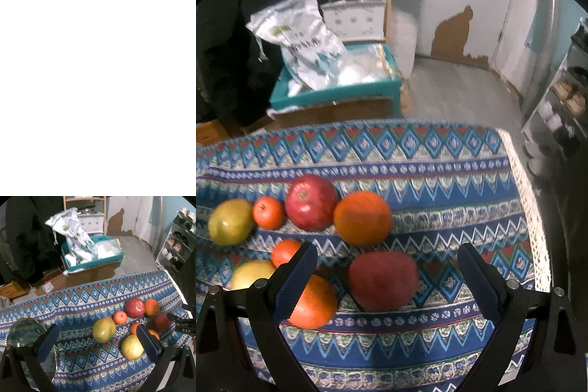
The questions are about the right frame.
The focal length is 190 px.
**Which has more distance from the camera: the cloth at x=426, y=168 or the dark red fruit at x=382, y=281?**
The cloth

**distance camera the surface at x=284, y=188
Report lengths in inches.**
About 9.9 inches

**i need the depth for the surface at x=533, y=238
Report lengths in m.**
About 0.209 meters

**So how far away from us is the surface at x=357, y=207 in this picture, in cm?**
About 19.5 centimeters

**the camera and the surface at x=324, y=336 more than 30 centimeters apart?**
No

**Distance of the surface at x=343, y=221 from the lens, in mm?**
About 193 millimeters

